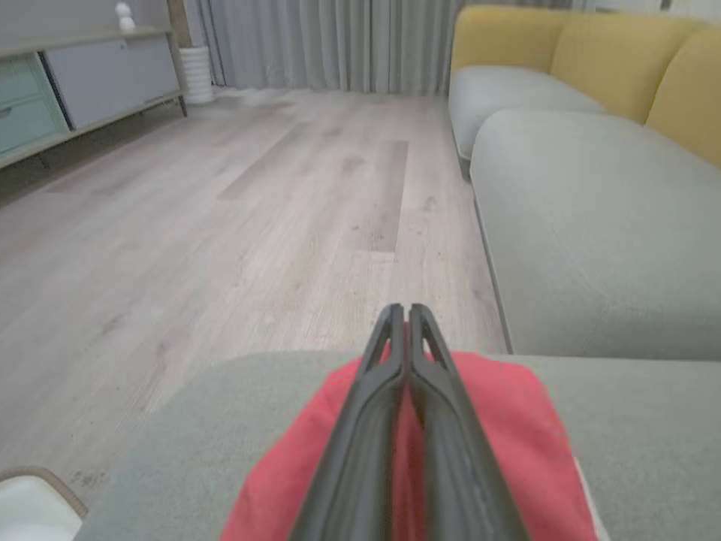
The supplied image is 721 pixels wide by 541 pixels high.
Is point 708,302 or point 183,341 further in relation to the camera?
point 183,341

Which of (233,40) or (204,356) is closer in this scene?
(204,356)

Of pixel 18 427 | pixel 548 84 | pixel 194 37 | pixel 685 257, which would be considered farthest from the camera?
pixel 194 37

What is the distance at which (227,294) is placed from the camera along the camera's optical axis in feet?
3.313

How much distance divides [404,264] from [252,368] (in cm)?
78.9

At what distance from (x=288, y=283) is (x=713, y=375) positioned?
916mm

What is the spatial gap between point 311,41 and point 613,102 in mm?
2523

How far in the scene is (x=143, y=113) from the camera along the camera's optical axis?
8.579 feet

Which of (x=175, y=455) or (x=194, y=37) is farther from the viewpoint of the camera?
(x=194, y=37)

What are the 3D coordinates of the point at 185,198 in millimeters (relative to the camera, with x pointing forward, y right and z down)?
(1510, -672, -275)

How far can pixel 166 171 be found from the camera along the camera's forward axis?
174.9cm

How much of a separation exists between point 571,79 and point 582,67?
0.123 meters

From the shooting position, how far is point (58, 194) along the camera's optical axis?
1.568 metres

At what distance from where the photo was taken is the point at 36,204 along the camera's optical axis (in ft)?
4.927

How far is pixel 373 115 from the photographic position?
257.3 cm

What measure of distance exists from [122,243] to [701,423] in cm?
144.1

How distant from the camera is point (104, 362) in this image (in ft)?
2.741

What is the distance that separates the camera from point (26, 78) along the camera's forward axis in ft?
4.896

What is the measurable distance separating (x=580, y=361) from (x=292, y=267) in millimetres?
875

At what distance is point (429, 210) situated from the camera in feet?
4.576

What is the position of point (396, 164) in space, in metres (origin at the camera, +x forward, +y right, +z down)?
(1.791, 0.176, -0.511)

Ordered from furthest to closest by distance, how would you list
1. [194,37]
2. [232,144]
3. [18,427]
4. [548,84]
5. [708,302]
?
[194,37]
[232,144]
[548,84]
[18,427]
[708,302]

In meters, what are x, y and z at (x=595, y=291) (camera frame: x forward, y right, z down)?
(0.470, 0.324, 0.029)
